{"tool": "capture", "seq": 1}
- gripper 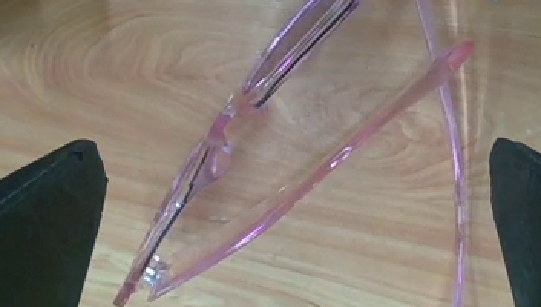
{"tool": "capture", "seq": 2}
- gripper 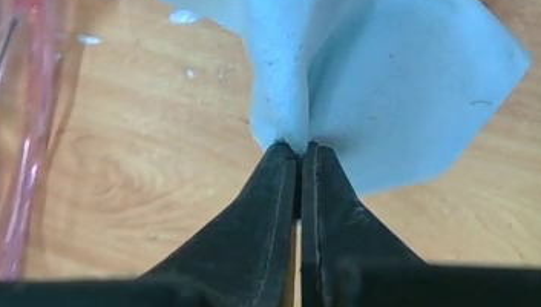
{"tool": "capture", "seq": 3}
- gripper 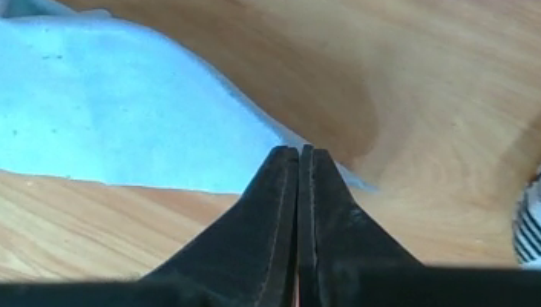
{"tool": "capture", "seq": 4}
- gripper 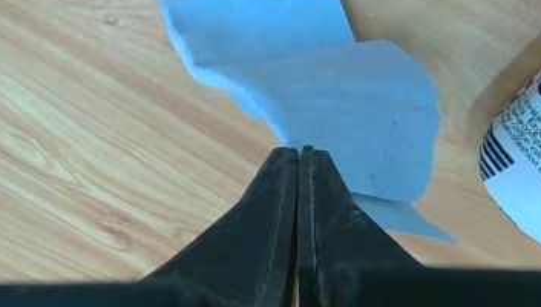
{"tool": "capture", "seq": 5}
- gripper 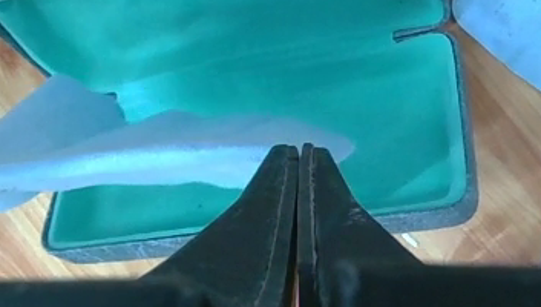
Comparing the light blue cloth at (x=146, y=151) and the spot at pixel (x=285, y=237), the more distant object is the light blue cloth at (x=146, y=151).
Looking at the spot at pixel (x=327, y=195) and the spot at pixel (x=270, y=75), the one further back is the spot at pixel (x=270, y=75).
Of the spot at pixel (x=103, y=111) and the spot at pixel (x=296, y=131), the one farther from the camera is the spot at pixel (x=103, y=111).
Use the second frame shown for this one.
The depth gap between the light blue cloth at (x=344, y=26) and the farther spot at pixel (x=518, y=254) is four inches.
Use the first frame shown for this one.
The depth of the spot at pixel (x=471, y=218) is eight inches.
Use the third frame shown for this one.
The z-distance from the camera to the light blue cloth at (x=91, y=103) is eight inches.
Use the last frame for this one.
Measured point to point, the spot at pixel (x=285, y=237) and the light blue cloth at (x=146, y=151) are three inches apart.
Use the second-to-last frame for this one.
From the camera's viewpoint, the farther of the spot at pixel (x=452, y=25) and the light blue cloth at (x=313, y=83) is the spot at pixel (x=452, y=25).
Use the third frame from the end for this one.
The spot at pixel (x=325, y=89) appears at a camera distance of eight inches.
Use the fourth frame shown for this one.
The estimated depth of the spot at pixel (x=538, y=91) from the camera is nine inches.
